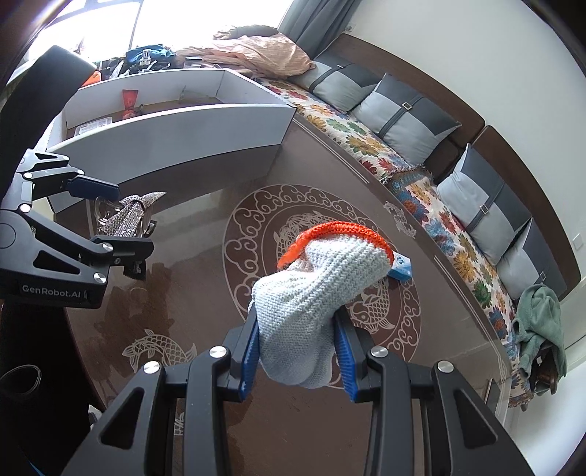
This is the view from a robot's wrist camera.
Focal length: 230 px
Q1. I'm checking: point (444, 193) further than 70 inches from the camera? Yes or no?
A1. No.

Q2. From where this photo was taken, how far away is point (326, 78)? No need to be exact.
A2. The depth is 1.14 metres.

